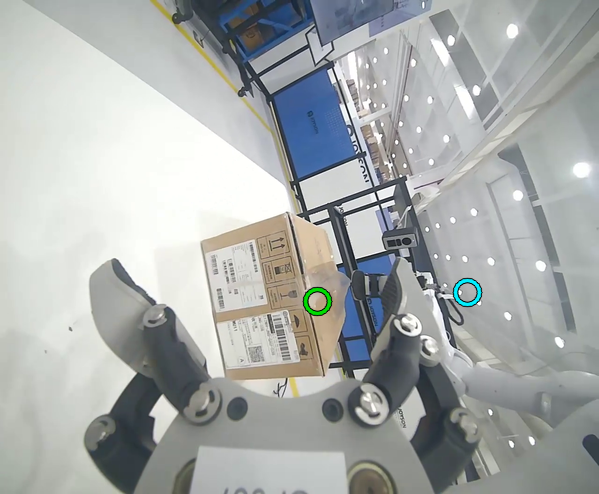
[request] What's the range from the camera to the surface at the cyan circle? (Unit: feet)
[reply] 18.5 ft or so.
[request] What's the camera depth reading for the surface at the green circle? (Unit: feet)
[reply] I'd estimate 1.1 ft.
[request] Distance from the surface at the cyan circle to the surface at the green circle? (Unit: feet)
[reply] Around 23.3 ft.
